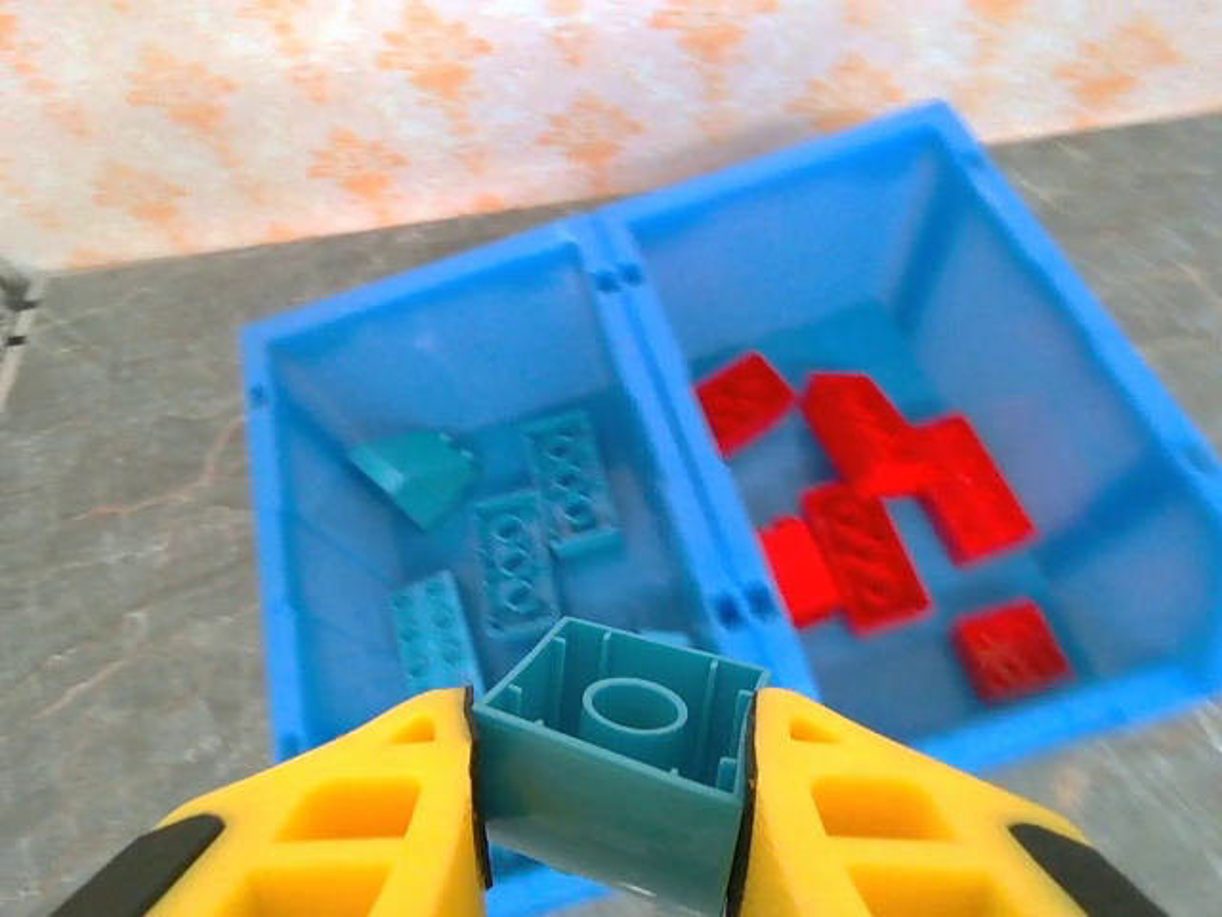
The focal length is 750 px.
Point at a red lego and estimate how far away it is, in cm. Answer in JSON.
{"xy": [1007, 648], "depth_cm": 30.0}
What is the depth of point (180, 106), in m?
0.410
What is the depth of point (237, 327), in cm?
45.5
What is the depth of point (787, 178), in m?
0.305
